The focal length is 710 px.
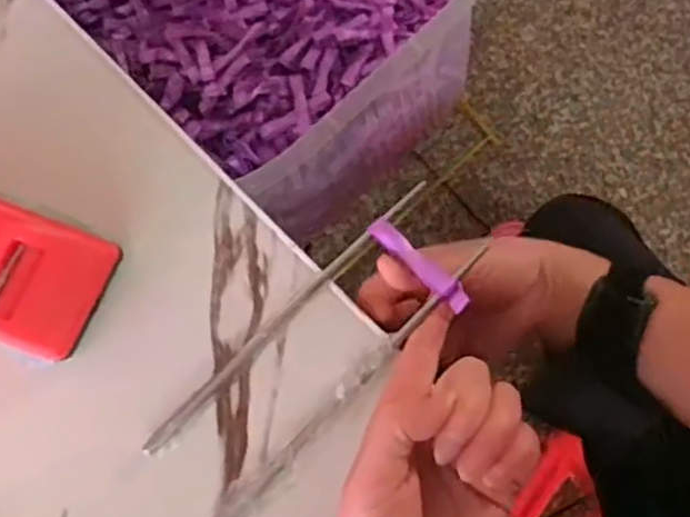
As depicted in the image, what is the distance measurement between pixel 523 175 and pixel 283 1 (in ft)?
1.860

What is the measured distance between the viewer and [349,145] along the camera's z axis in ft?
2.122

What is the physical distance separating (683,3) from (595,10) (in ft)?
0.514

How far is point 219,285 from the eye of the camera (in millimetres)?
379

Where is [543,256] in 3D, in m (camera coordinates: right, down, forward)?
(0.113, -0.001, 0.388)

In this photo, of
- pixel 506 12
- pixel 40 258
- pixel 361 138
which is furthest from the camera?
pixel 506 12

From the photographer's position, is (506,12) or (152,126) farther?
(506,12)

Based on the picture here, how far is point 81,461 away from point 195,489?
0.057 meters

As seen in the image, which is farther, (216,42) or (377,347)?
(216,42)

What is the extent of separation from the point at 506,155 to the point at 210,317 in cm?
83.0

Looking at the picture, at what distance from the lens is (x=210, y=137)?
0.638m

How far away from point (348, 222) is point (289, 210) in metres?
0.453

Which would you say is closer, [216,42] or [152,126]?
[152,126]

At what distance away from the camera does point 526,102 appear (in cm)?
114.0

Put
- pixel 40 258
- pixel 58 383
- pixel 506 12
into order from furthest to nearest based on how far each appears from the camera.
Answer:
1. pixel 506 12
2. pixel 58 383
3. pixel 40 258

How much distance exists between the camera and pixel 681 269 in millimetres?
1001

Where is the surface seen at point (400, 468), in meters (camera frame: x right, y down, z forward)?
(0.024, 0.083, 0.292)

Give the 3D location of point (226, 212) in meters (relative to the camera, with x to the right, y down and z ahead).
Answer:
(-0.060, -0.025, 0.386)

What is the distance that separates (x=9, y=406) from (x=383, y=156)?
1.325 feet

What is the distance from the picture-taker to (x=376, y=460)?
0.948 feet

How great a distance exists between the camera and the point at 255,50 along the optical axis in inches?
24.99

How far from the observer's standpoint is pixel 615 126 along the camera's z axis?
1.098 m

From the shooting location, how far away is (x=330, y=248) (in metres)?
1.114
